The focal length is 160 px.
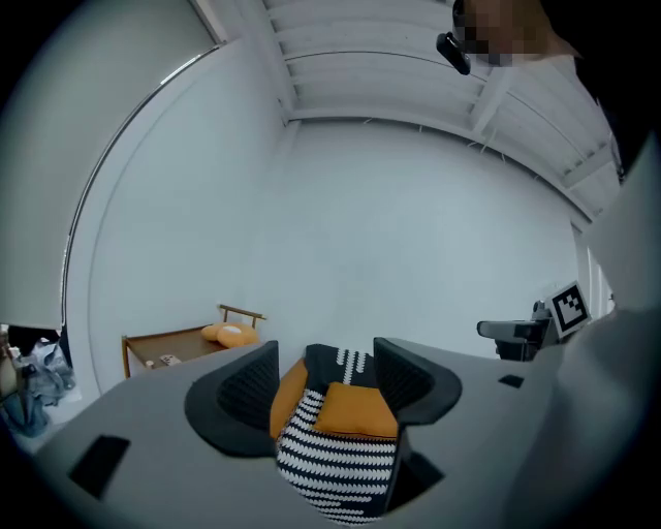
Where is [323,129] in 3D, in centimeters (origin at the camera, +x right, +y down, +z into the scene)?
(-4.1, -140.9, 131.7)

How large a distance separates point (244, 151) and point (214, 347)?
1266 mm

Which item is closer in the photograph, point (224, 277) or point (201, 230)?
point (201, 230)

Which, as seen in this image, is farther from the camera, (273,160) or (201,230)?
(273,160)

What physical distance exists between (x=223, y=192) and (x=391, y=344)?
45.17 inches

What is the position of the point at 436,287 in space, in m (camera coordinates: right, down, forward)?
(0.734, 0.155, 0.923)

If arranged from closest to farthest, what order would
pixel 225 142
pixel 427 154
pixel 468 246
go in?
pixel 225 142 → pixel 468 246 → pixel 427 154

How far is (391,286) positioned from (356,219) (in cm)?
52.8

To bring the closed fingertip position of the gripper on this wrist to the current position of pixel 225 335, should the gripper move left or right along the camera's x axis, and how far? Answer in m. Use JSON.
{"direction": "left", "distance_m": 0.474}

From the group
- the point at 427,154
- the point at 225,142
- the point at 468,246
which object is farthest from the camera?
the point at 427,154

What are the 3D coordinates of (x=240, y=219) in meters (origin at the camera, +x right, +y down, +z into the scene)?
(-0.640, -0.332, 1.027)

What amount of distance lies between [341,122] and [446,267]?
1.727 metres

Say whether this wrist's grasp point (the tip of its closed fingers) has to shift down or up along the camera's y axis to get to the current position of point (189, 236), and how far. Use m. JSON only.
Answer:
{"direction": "up", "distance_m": 0.208}

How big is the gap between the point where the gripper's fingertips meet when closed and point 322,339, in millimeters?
959

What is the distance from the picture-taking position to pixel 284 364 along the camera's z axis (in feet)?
3.138

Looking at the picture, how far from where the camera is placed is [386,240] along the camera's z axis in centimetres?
102.8

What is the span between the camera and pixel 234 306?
3.442 feet

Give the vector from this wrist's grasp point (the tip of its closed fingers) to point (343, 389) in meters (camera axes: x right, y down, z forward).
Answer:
(0.079, 0.639, 0.620)

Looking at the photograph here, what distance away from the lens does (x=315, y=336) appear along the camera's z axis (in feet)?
3.189

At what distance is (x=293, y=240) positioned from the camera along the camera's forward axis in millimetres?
1116

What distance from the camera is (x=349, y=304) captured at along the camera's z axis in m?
0.986

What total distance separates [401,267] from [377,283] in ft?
0.650

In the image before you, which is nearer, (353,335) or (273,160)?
(353,335)

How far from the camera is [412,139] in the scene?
1.165 metres

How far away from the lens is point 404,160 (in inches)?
44.50

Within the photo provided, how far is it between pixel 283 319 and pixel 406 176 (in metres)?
1.467

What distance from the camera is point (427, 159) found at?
1.107 m
